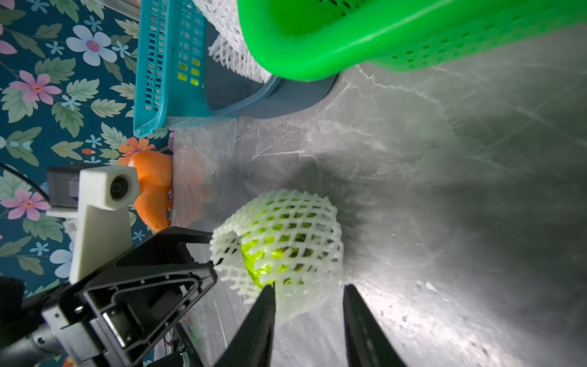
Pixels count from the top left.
Question: Please estimate how far the green basket at [308, 38] lies ahead of the gripper tips along its pointing axis.
(A) 2.8 centimeters (B) 1.3 centimeters (C) 6.1 centimeters (D) 0.6 centimeters
Answer: (A)

Question: Estimate the sideways and vertical offset of the green basket at [308, 38] from the gripper's line of sight.
(A) 0.1 centimeters to the right, 9.7 centimeters up (B) 0.1 centimeters to the right, 9.7 centimeters down
Answer: (A)

